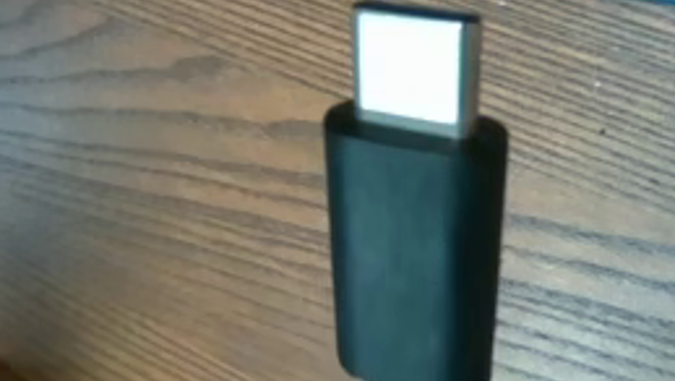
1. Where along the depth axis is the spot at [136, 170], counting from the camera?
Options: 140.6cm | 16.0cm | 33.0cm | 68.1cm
33.0cm
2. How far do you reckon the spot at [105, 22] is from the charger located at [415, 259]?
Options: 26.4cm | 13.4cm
26.4cm
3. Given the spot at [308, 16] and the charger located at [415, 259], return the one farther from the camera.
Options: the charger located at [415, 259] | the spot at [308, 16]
the spot at [308, 16]
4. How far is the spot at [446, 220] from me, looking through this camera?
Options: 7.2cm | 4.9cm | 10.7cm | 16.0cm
7.2cm
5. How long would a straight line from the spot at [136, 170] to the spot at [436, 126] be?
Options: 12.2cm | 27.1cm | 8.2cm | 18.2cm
27.1cm
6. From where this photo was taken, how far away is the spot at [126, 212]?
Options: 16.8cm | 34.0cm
34.0cm
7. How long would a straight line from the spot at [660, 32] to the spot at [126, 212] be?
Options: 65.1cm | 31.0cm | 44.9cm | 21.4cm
21.4cm
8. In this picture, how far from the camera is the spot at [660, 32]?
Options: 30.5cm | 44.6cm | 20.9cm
20.9cm
